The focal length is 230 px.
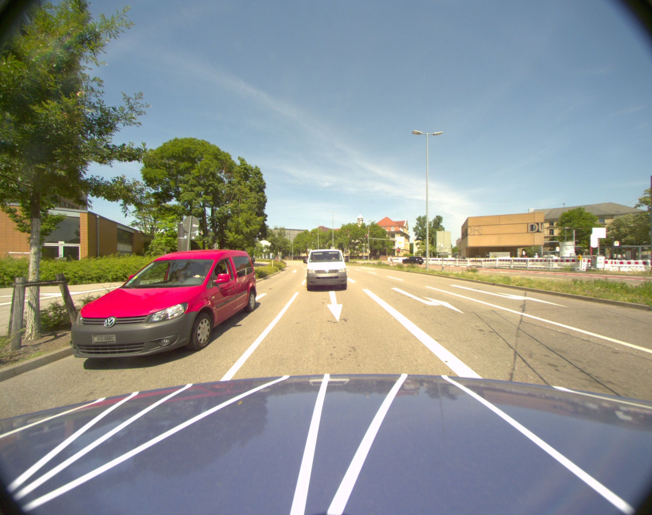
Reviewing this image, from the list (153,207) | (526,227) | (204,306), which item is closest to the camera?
(204,306)

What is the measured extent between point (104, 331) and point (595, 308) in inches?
442

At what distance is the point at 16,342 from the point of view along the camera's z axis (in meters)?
3.63

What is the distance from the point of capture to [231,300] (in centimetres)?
523

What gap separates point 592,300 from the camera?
6.98 meters

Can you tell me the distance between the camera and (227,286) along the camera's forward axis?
4891 mm

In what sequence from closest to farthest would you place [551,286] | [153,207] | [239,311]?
[239,311] < [153,207] < [551,286]

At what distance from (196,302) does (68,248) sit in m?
27.5

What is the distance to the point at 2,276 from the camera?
35.4ft

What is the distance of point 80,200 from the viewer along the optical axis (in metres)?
4.62

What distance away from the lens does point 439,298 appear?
28.4 feet

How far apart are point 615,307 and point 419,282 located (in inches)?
317

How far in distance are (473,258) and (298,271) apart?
2902 cm

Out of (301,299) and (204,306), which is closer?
(204,306)

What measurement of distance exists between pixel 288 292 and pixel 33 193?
26.5 ft

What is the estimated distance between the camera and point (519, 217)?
1314 inches

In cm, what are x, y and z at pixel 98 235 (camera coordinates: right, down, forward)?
(-1943, -207, 1949)

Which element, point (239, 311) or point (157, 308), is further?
point (239, 311)

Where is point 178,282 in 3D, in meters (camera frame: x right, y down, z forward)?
(-3.43, 0.52, 5.27)

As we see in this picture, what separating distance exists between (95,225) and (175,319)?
23384mm

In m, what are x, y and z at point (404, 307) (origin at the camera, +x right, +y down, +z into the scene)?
(2.53, 1.53, 7.45)

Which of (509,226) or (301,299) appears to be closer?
(301,299)

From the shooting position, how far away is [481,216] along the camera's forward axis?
35.5 metres
